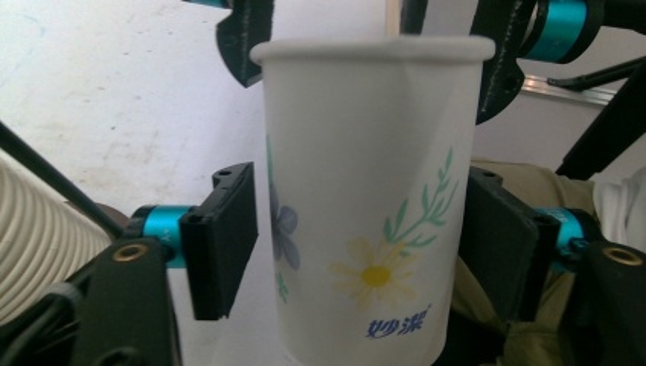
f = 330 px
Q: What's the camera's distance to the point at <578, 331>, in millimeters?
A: about 64 millimeters
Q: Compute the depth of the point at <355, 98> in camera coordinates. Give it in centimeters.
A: about 6 centimeters
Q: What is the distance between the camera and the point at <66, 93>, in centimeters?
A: about 26 centimeters
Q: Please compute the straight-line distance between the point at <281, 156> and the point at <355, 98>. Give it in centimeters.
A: about 2 centimeters
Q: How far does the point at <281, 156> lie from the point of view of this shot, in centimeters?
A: about 8 centimeters
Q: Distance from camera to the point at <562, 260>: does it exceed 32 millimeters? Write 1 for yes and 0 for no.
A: 1
